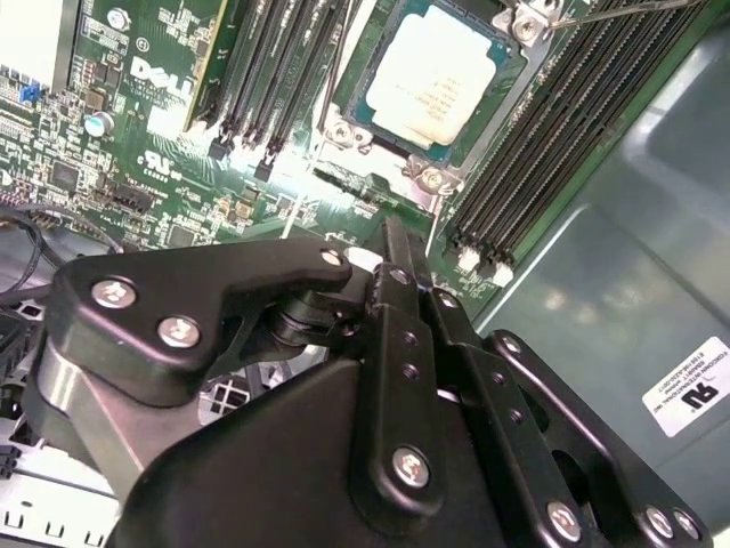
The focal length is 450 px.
Measure the surface at (521, 454) to the surface at (171, 218), straight line. Reply in plain English.
Answer: Straight line: 20.5cm.
Let me know the depth of the surface at (171, 218). Reply in plain English.
Answer: Looks like 22.8cm.
Judging from the image, how far is the surface at (126, 193) from the surface at (585, 340)? Reply in plain English.
Answer: Around 21.9cm.
Can you tell if the surface at (521, 454) is closer to the camera than the surface at (126, 193)?
Answer: yes
